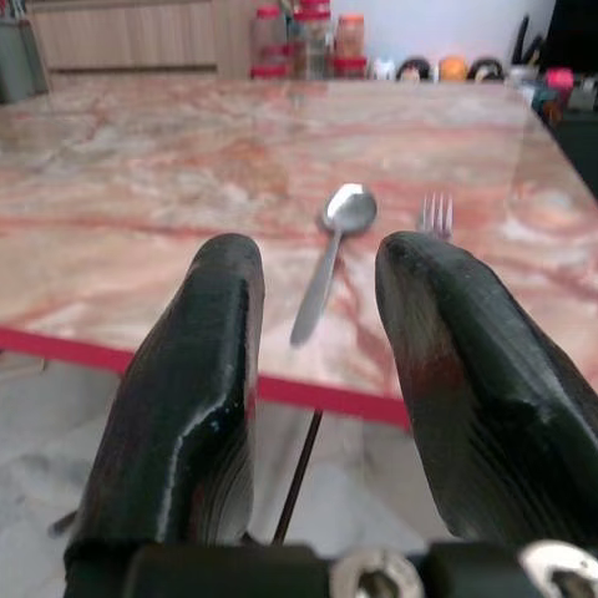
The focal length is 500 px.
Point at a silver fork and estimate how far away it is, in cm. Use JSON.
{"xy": [436, 206], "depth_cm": 40.2}
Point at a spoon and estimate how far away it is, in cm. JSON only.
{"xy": [351, 208], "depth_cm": 37.2}
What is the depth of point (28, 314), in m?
0.299
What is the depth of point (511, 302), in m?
0.069
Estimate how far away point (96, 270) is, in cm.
34.5
